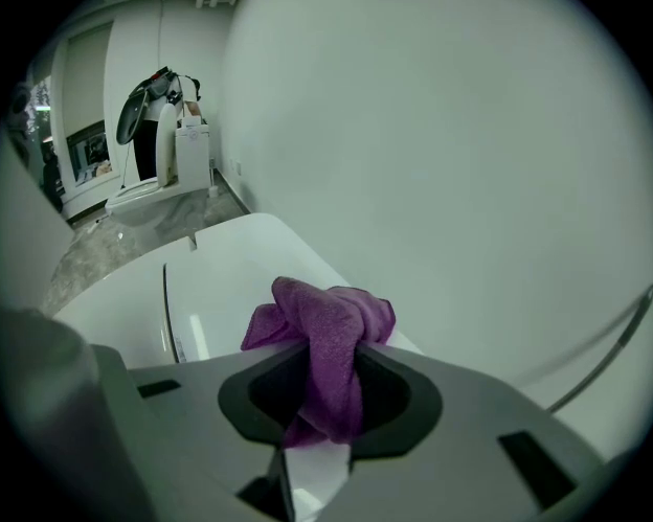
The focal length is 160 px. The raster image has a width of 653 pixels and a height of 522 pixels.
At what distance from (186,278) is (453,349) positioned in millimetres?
555

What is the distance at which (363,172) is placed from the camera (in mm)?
359

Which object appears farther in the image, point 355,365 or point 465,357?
point 465,357

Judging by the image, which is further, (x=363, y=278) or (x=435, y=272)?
(x=363, y=278)

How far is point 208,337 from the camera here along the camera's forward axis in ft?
0.45

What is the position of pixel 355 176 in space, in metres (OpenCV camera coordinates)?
(0.075, -0.224, 0.384)

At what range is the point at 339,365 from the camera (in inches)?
3.60

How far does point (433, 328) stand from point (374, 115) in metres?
0.53

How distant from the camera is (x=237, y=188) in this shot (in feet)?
3.95

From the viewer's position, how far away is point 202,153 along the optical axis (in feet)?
1.99

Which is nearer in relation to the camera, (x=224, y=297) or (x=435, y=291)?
(x=224, y=297)

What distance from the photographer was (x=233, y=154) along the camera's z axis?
1.03 m

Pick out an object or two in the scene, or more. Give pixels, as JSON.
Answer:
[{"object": "cloth", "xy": [330, 322]}]

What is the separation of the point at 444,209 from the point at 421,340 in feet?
1.11

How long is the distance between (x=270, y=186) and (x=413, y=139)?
68.7cm

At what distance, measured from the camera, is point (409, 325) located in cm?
38.5

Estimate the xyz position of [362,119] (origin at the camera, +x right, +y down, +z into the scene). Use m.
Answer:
(0.086, -0.344, 0.302)

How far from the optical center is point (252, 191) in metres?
0.94
